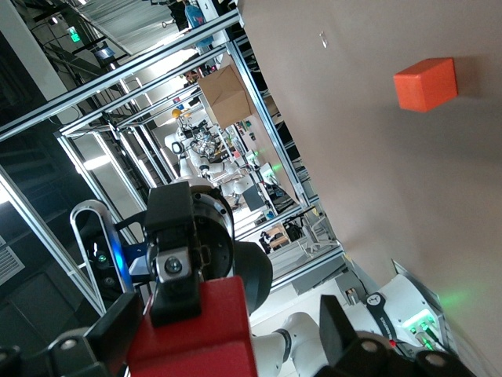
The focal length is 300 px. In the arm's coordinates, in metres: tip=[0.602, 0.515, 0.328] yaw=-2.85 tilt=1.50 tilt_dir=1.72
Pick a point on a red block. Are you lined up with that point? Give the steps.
Red block: at (426, 84)
Going straight down, the gripper lands: right of the picture
Offset right in the picture: about -0.070 m
Offset up in the picture: about -0.196 m
Picture right, in the arm's axes = (cos(yaw), sin(yaw)) = (cos(-2.85), sin(-2.85)) = (-0.958, -0.287)
Picture up, in the arm's axes = (-sin(yaw), cos(yaw)) = (0.287, -0.958)
Move = offset right * picture right + offset up * picture up = -0.070 * (-0.958, -0.287) + (-0.196) * (0.287, -0.958) = (0.011, 0.208) m
New position = tip + move = (0.602, 0.515) + (0.011, 0.208) = (0.613, 0.723) m
Distance to move = sqrt(0.011^2 + 0.208^2) = 0.208 m
Lined up (within 0.02 m)? 0.208 >= 0.02, so no
